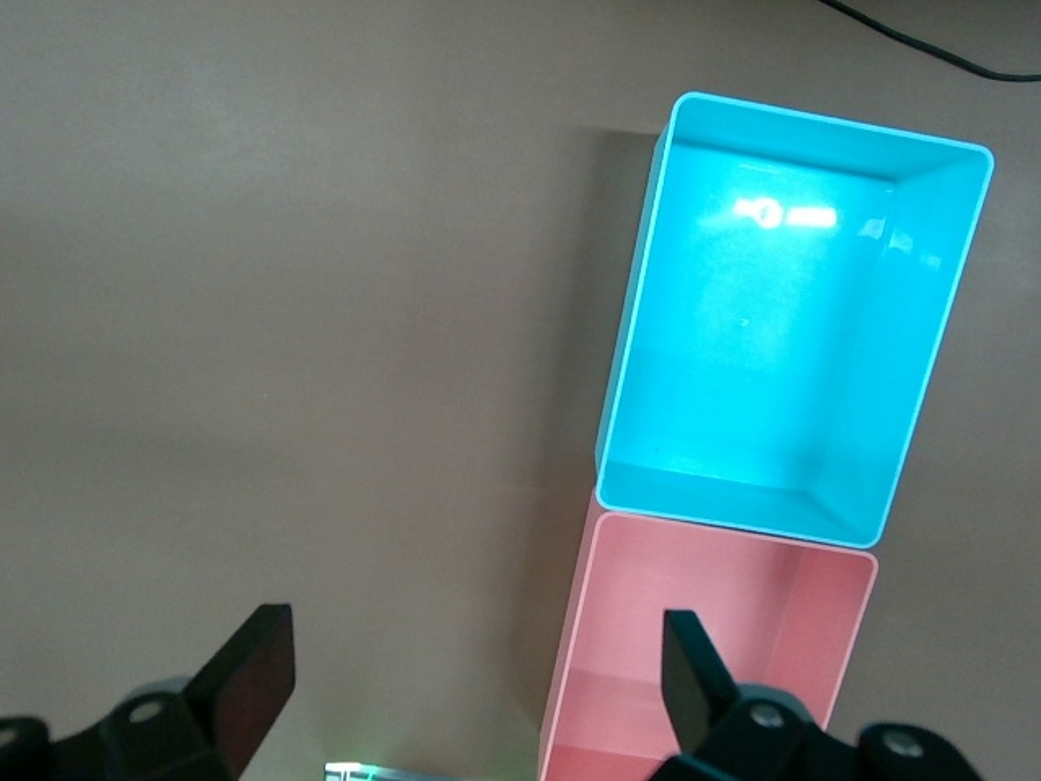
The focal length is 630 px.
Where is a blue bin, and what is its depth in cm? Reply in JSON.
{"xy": [804, 239], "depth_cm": 56.6}
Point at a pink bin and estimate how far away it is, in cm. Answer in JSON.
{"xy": [778, 602], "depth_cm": 63.4}
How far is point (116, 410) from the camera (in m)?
0.594
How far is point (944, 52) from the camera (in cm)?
52.9
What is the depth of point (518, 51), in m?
0.531
